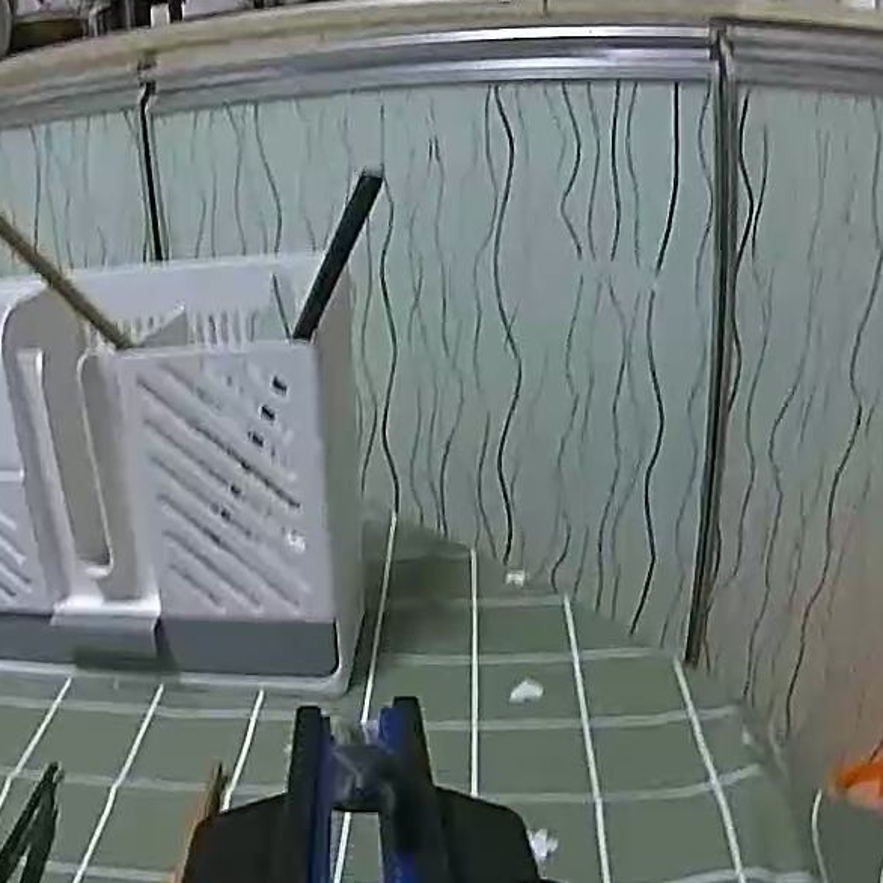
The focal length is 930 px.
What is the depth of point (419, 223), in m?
0.663
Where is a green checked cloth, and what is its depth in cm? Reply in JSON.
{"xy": [651, 799], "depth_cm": 33.9}
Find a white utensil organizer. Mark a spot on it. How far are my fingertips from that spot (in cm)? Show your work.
Where the fingertips would meet: at (351, 770), depth ≈ 12.9 cm
White utensil organizer: at (65, 499), depth ≈ 39.7 cm
Ahead = object depth − fingertip depth = 39.7 − 12.9 = 26.8 cm
Right of the fingertips ≈ -12.4 cm
Down from the fingertips ≈ -4.3 cm
Distance = √(ahead² + right² + down²) = √(26.8² + (-12.4)² + (-4.3)²) = 29.8 cm
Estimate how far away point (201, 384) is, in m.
0.359
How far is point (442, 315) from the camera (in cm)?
68.7
